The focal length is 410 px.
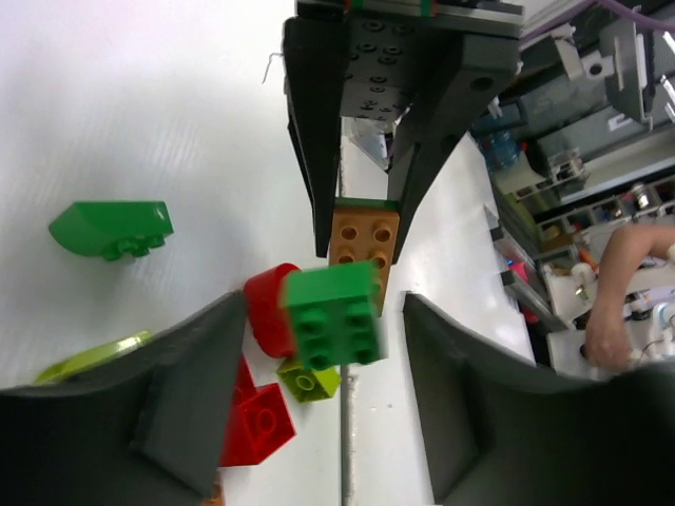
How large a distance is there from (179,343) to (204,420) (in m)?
0.02

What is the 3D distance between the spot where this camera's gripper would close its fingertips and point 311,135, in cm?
7.0

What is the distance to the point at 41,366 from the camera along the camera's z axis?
18.4 cm

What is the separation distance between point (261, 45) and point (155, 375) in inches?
16.52

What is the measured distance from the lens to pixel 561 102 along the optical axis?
4.86 m

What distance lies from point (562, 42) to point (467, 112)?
0.88 metres

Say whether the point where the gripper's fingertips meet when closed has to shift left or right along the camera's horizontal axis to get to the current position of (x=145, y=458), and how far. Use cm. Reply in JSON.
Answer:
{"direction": "left", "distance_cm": 2.9}

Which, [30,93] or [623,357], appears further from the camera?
[623,357]

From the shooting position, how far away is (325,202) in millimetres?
195

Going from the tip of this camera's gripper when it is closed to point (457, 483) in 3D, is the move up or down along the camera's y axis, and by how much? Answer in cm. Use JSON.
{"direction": "down", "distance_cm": 3.0}

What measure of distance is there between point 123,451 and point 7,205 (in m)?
0.18

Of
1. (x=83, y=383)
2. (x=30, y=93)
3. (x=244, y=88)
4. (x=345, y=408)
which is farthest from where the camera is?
(x=244, y=88)

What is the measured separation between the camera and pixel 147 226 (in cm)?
21.5

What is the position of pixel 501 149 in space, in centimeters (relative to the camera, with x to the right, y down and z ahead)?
(180.8, -118.0, 465.1)

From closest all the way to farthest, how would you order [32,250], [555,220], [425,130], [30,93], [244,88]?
[425,130] → [32,250] → [30,93] → [244,88] → [555,220]

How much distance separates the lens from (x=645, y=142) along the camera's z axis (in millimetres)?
4718

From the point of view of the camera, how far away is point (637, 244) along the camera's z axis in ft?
2.85

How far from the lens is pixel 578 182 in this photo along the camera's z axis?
5.16 metres

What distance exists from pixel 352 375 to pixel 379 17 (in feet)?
0.93

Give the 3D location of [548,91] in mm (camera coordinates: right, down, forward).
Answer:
(2446, -1915, 4832)

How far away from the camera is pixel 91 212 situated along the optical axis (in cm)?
19.3

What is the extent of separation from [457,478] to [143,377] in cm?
6.6

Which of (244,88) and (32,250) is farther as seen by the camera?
(244,88)

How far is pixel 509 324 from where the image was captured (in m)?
0.79

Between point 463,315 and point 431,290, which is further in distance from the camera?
point 463,315

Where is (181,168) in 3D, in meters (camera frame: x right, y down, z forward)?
(-0.111, -0.059, 0.286)

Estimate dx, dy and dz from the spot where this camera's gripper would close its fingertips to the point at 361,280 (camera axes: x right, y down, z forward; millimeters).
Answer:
(13, -10, -13)
